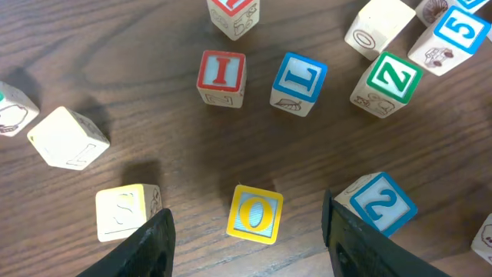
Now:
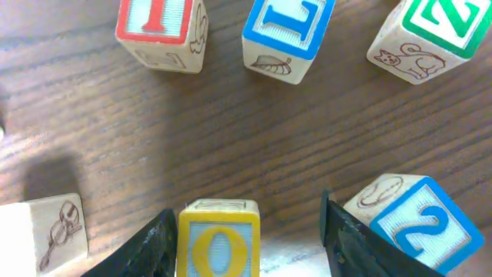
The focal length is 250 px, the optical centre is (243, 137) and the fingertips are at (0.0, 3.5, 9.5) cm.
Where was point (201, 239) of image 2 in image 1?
[246, 204]
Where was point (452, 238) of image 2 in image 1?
[399, 209]
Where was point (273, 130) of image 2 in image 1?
[288, 147]
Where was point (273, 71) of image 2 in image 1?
[289, 108]
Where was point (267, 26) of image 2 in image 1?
[287, 82]
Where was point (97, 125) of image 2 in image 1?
[171, 140]
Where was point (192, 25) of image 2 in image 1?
[242, 81]
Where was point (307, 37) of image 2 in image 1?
[310, 89]
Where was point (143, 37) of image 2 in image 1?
[213, 87]
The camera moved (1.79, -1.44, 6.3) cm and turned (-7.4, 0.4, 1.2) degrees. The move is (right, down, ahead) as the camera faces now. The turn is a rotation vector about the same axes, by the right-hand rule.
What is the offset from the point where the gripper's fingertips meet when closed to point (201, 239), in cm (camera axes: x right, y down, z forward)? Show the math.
In image 1: (246, 204)
Lens distortion: small
Without the rotation = (246, 204) rotated by (7.4, -0.4, -1.2) degrees = (245, 170)
Disparity in y = 170 − 239 = -69 px
Pixels from centre = 170 − 137 = 33 px
Depth = (focal length × move down − pixels from centre × move ahead) ÷ disparity = (250 × (-1.44) − 33 × 6.3) ÷ (-69) = (-360 − 207.9) ÷ (-69) = -567.9 ÷ (-69) = 8.2 cm
Right of the camera = (x − centre x) × depth ÷ focal length = (201 − 243) × 8.2 ÷ 250 = -1.4 cm
Down from the camera = (y − centre y) × depth ÷ focal length = (239 − 137) × 8.2 ÷ 250 = 3.3 cm
Offset = (right, down, depth) − fingertips = (-1.4, 3.3, 8.2) − (0.0, 3.5, 9.5) = (-1.4, -0.2, -1.3) cm
If I closed now, would that point be between the fingertips? yes
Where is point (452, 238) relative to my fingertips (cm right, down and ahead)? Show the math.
In image 1: (399, 209)
Lens distortion: small
Without the rotation = (399, 209) rotated by (7.4, -0.4, -1.2) degrees = (394, 172)
Disparity in y = 172 − 238 = -66 px
Pixels from centre = 172 − 137 = 35 px
Depth = (focal length × move down − pixels from centre × move ahead) ÷ disparity = (250 × (-1.44) − 35 × 6.3) ÷ (-66) = (-360 − 220.5) ÷ (-66) = -580.5 ÷ (-66) = 8.8 cm
Right of the camera = (x − centre x) × depth ÷ focal length = (452 − 243) × 8.8 ÷ 250 = 7.4 cm
Down from the camera = (y − centre y) × depth ÷ focal length = (238 − 137) × 8.8 ÷ 250 = 3.6 cm
Offset = (right, down, depth) − fingertips = (7.4, 3.6, 8.8) − (0.0, 3.5, 9.5) = (7.4, 0.1, -0.7) cm
If I closed now, would that point be between the fingertips? no
